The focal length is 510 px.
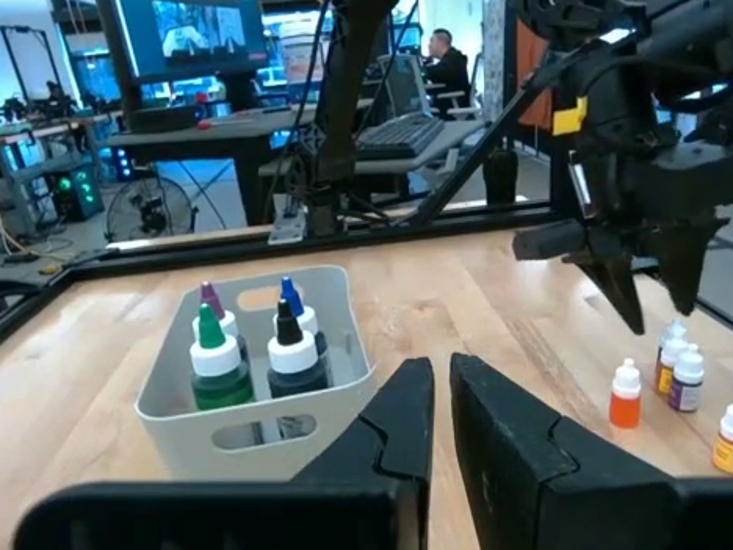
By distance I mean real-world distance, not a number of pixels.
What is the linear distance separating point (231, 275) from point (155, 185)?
3.008 metres

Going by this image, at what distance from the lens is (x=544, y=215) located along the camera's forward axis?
764 mm

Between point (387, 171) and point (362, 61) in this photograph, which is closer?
point (362, 61)

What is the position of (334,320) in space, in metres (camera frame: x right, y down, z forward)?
(-0.029, 0.042, 0.468)

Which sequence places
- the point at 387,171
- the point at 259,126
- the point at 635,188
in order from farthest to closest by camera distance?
the point at 259,126 > the point at 387,171 > the point at 635,188

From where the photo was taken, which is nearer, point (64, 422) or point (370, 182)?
point (64, 422)

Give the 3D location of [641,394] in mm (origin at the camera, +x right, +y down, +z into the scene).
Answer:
(205, 89, 367)

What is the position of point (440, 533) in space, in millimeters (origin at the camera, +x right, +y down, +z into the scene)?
(42, 145, 281)

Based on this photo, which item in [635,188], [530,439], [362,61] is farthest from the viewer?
[362,61]

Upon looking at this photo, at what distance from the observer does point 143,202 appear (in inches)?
132.03

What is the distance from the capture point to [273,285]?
1.505 ft

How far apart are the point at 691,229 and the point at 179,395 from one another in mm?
373

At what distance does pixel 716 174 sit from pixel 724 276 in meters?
2.610

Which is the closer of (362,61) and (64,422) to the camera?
(64,422)

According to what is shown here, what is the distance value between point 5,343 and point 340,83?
0.482 metres

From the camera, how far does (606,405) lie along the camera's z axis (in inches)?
14.26

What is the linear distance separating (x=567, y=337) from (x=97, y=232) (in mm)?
4246

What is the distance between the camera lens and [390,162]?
1.008 m

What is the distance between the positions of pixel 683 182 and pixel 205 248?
0.641 meters

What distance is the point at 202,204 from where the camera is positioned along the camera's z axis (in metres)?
3.513

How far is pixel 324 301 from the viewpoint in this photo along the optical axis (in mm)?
462

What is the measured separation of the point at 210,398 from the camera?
0.980ft

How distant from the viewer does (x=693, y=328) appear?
17.40 inches
